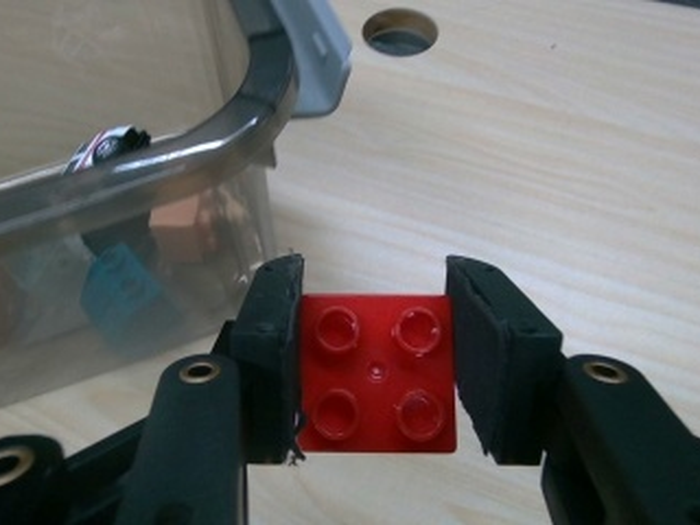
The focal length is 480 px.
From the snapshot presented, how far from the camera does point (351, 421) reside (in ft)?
0.289

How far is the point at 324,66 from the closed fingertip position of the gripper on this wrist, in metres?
0.075

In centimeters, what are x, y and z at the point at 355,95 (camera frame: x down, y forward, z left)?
(-10.1, 28.7, -0.3)

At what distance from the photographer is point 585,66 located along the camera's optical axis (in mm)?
295

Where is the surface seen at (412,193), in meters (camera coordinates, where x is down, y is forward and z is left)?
(-0.036, 0.252, -0.033)

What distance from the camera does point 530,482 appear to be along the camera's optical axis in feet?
0.611

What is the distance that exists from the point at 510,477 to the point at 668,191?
0.170 meters

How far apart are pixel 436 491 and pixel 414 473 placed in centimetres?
1.0

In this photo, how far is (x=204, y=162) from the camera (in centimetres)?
9.9

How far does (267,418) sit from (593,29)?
342mm

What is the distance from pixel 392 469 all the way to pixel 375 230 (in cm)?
11.1

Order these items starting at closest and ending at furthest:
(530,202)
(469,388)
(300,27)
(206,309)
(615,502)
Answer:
(615,502) < (469,388) < (300,27) < (206,309) < (530,202)

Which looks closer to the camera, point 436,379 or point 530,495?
point 436,379

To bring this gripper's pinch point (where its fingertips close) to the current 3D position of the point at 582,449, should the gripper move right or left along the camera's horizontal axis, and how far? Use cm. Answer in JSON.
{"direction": "right", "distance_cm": 2.4}

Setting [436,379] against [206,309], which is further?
[206,309]

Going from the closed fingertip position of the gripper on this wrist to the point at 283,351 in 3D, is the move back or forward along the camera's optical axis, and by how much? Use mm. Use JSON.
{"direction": "back", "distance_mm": 42}

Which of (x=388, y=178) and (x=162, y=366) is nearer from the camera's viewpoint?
(x=162, y=366)

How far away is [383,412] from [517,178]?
0.200 metres

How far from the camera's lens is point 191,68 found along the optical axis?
27.9 cm

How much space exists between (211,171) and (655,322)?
0.683ft

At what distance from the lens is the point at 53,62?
0.990 feet

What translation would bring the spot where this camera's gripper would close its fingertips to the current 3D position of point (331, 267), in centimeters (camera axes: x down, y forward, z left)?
(-0.4, 11.9, 1.4)

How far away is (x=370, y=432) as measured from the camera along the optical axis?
0.088 meters

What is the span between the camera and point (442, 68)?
0.296m

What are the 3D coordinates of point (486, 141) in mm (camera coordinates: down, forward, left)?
(-68, 268, -76)

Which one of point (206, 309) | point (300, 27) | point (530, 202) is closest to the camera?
point (300, 27)

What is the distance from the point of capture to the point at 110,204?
3.74 inches
